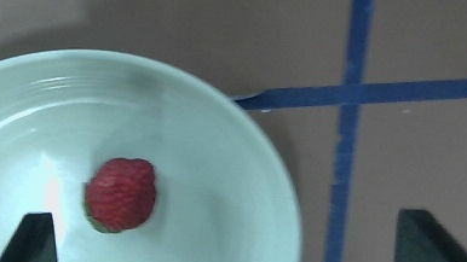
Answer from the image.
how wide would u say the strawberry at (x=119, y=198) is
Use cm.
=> Roughly 3.0 cm
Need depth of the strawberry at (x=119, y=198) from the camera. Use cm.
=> Roughly 23.7 cm
